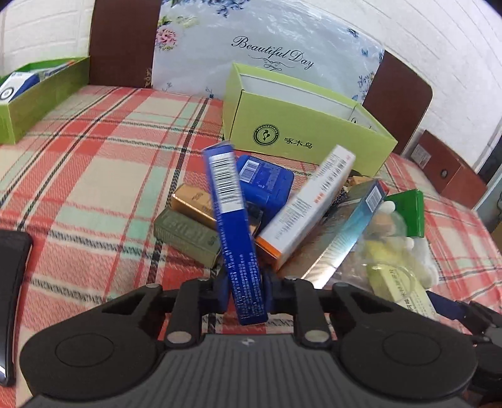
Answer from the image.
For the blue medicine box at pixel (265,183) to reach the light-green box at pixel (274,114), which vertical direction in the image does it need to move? up
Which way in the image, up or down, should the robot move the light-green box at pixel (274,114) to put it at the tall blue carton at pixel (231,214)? down
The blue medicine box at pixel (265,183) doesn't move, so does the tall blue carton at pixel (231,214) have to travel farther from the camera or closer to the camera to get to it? farther
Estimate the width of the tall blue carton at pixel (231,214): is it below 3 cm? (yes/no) yes
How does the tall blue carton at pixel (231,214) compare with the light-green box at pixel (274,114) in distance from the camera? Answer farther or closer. closer
